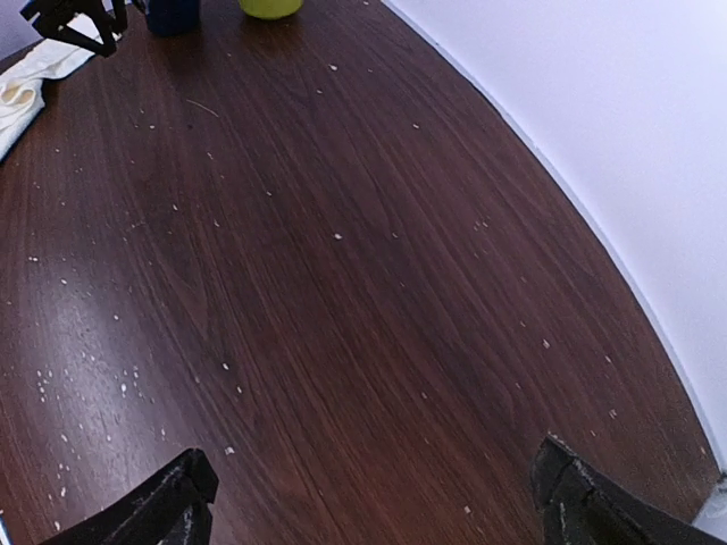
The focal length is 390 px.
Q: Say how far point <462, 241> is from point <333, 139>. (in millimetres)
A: 174
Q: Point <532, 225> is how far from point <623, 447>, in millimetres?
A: 264
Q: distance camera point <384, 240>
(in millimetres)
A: 357
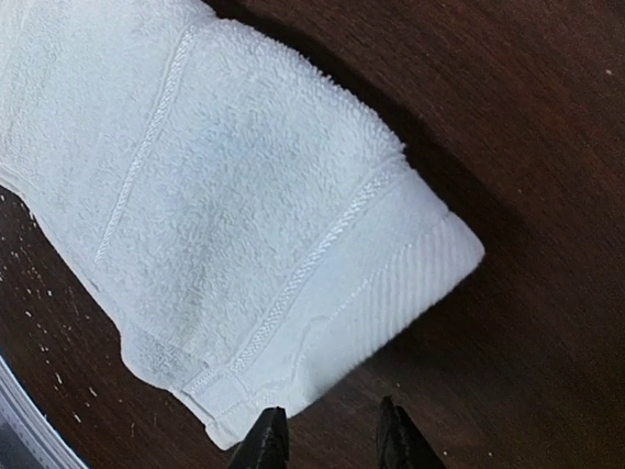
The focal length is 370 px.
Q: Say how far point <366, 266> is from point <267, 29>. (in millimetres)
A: 74
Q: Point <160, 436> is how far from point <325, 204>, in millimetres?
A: 161
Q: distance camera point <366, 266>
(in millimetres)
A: 86
